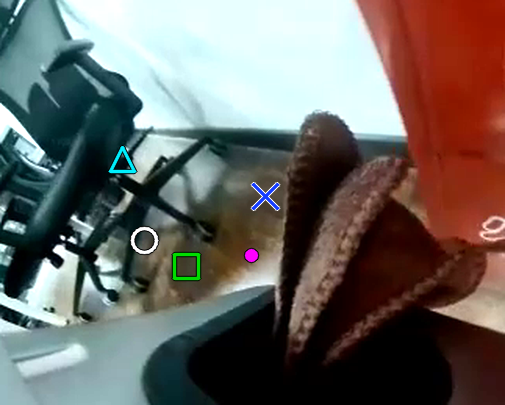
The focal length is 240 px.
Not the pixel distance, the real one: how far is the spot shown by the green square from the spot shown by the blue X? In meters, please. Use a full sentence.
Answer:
In the real scene, the spot shown by the green square and the spot shown by the blue X are separated by 0.345 m, point to point.
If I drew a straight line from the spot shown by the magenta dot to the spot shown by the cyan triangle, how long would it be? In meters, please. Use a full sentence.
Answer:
A straight line from the spot shown by the magenta dot to the spot shown by the cyan triangle would be 0.608 m long.
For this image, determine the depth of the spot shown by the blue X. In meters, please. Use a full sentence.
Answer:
From the viewpoint of this photo, the spot shown by the blue X is 0.670 m away.
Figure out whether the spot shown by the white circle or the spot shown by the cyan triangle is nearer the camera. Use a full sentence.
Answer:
Checking the spot shown by the cyan triangle against the spot shown by the white circle, the one with less depth is the spot shown by the cyan triangle.
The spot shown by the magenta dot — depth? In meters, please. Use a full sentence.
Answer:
The depth at the spot shown by the magenta dot is 0.613 m.
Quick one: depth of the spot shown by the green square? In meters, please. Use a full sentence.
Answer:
The range from the camera to the spot shown by the green square is 0.765 m.
